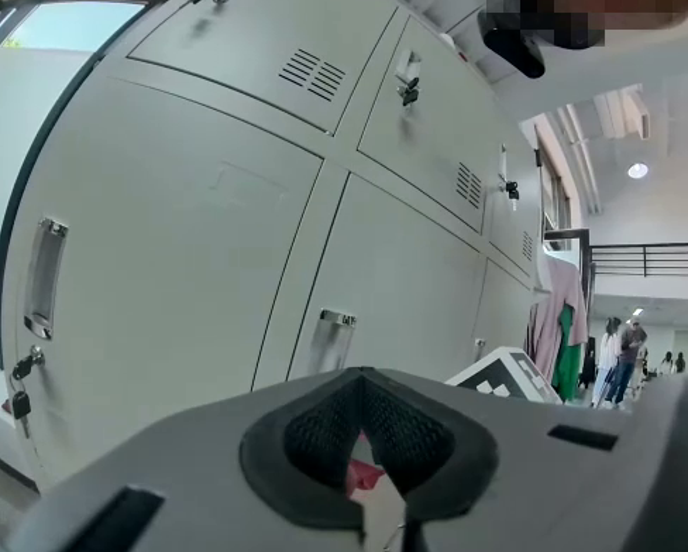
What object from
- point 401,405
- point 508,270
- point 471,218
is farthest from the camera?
point 508,270

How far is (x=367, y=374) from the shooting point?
101 mm

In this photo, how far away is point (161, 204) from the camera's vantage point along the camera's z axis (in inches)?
5.61

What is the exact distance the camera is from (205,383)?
0.534ft

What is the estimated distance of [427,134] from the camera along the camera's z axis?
26.5 centimetres

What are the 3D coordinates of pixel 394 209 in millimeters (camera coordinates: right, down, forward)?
(60, -79, 242)

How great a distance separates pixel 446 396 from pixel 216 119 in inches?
10.45

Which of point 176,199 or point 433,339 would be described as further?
point 433,339

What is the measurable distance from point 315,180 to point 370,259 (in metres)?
0.101

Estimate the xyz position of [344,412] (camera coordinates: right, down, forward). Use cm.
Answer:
(0.0, 6.4, 9.1)

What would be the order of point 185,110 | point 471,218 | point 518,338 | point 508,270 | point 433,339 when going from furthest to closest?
point 518,338 → point 508,270 → point 471,218 → point 433,339 → point 185,110

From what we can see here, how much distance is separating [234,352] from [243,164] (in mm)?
169

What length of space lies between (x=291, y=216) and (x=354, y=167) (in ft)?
0.302

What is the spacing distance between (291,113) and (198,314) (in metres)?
0.211

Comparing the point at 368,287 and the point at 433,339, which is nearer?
the point at 368,287

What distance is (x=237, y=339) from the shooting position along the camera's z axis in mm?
176

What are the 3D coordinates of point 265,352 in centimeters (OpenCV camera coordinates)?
(-7.3, 7.1, 18.7)

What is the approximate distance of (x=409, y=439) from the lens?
7.1 cm

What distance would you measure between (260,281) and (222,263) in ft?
0.119

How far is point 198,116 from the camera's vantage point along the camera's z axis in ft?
0.479

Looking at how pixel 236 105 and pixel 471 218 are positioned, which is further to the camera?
pixel 471 218

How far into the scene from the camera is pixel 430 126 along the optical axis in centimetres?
26.8

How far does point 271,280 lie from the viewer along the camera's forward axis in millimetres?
188
